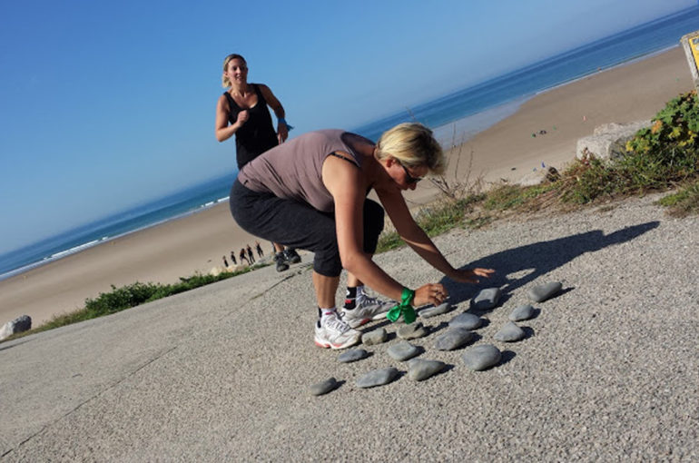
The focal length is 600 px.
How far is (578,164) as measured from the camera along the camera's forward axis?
208 inches

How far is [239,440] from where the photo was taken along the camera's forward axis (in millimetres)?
2865

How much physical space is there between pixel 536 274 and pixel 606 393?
1.58 m

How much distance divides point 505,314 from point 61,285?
22320 millimetres

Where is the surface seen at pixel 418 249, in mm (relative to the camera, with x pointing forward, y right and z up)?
(3934, 459, -117)

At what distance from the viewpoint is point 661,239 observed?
3.67 metres

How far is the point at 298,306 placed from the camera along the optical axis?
4746 millimetres

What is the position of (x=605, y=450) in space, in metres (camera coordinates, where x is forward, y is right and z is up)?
(1.99, 0.86, -0.73)

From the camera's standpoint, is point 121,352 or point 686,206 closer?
point 686,206

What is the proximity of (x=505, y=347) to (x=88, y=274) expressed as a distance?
22.5 meters

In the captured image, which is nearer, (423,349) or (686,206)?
(423,349)

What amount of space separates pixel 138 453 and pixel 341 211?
1642 millimetres

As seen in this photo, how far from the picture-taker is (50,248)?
57219mm

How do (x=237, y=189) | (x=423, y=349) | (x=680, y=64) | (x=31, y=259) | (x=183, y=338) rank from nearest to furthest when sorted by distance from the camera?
1. (x=423, y=349)
2. (x=237, y=189)
3. (x=183, y=338)
4. (x=680, y=64)
5. (x=31, y=259)

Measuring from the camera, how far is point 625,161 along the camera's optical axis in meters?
4.88

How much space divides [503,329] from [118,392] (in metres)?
2.58

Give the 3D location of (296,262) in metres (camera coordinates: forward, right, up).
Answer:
(6.35, -0.57, -0.33)

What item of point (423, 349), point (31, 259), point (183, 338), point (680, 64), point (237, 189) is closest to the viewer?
point (423, 349)

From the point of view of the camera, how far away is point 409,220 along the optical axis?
3.92m

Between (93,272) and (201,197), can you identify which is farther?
(201,197)

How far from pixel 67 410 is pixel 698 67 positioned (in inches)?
202

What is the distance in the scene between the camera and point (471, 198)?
6.39 meters

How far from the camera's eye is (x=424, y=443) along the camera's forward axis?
7.72 ft
